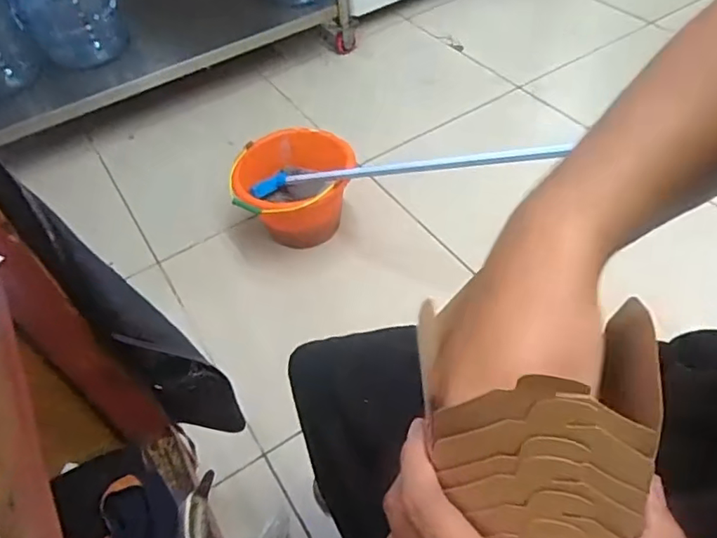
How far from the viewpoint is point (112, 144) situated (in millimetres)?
1651

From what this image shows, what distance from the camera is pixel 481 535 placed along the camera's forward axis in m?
0.252

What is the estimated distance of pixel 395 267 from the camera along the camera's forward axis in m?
1.339

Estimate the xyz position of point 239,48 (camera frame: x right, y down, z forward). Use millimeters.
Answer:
(-381, -708, 1810)

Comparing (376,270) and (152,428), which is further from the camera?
(376,270)

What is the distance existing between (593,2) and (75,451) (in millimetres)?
2232

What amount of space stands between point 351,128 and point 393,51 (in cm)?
30.4

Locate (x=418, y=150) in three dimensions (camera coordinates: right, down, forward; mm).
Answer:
(173, -344, 1639)

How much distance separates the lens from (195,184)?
170.5 centimetres

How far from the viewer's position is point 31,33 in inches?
60.00

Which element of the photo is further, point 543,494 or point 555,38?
point 555,38

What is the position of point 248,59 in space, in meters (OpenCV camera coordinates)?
(-0.359, -0.686, 1.846)

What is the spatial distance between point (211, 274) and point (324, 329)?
0.299 metres

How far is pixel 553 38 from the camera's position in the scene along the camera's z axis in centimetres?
206.1

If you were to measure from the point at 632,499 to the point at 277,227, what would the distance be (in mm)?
1136

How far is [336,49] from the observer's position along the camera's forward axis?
1928 mm

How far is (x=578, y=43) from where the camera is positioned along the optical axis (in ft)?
6.794

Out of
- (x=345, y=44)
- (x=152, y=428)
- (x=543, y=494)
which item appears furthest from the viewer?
(x=345, y=44)

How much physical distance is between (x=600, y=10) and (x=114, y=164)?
1.811 m

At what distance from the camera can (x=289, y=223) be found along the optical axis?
130.2 cm

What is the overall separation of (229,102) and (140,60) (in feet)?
0.931

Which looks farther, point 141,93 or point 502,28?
point 502,28

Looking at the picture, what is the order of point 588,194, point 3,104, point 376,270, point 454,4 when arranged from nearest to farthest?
point 588,194 → point 376,270 → point 3,104 → point 454,4
